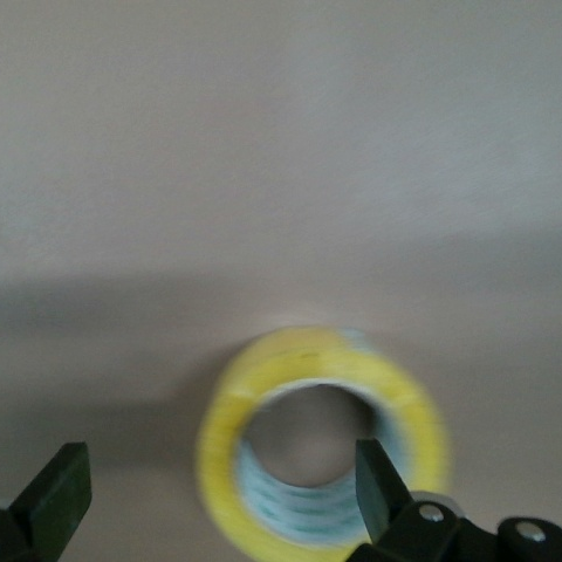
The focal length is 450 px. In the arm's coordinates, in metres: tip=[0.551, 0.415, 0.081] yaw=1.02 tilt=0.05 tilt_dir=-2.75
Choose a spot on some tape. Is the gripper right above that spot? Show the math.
Tape: pixel (323, 439)
Spot straight below the gripper: (232, 414)
Gap right in the image ≈ 0.044 m
Gap up in the image ≈ -0.030 m
Image right, in the arm's axes = (cos(yaw), sin(yaw)) = (cos(1.02), sin(1.02)) = (0.523, 0.852)
Image up, in the arm's axes = (-sin(yaw), cos(yaw)) = (-0.852, 0.523)
Move = gap right * image right + gap up * image up = 0.044 * (0.523, 0.852) + (-0.030) * (-0.852, 0.523) = (0.049, 0.022) m
New position = tip + move = (0.551, 0.415) + (0.049, 0.022) = (0.600, 0.437) m
Length of the move = sqrt(0.049^2 + 0.022^2) = 0.054 m
Lined up (within 0.02 m)? 0.054 >= 0.02, so no
